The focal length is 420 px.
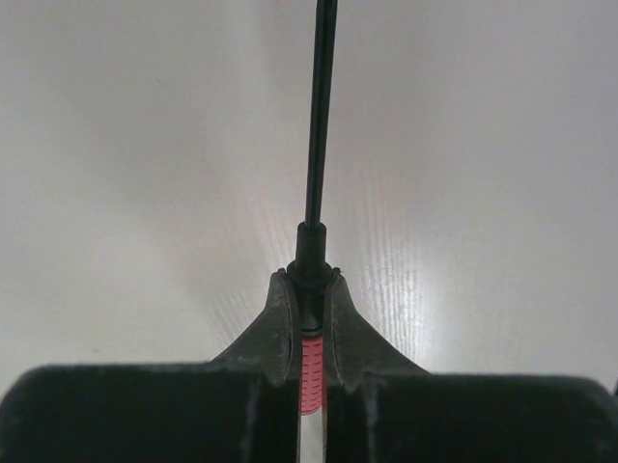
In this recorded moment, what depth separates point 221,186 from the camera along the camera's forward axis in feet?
0.773

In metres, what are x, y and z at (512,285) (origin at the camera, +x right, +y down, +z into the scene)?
(0.148, 0.040, 0.298)

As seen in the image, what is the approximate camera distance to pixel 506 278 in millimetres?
293

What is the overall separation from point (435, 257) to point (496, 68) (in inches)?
4.86

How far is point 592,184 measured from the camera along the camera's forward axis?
0.247 meters

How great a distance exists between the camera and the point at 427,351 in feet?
1.118

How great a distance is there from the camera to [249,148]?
0.222m

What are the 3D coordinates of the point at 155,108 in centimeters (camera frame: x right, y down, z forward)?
(-7.5, -6.1, 20.6)

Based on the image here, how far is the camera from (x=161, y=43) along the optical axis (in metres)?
0.188

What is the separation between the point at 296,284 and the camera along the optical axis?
4.95 inches

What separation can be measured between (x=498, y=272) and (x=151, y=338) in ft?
0.847

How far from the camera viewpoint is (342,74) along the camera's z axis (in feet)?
0.657

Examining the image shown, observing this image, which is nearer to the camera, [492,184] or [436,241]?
[492,184]

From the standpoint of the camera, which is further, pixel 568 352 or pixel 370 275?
pixel 568 352

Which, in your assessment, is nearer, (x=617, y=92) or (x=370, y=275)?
(x=617, y=92)

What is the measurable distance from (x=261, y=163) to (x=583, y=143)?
181 mm

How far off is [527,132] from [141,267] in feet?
0.803

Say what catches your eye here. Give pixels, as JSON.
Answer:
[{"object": "screwdriver", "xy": [312, 371]}]
